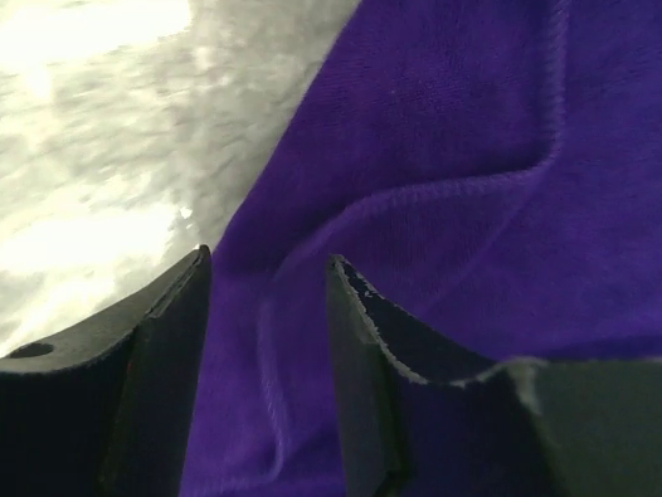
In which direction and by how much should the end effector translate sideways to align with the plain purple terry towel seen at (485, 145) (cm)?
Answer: right by 7.3
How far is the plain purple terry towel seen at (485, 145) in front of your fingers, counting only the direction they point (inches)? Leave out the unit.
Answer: 1.7
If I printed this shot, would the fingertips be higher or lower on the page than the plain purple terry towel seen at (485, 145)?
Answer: lower
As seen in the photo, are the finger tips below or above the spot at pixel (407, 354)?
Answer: above
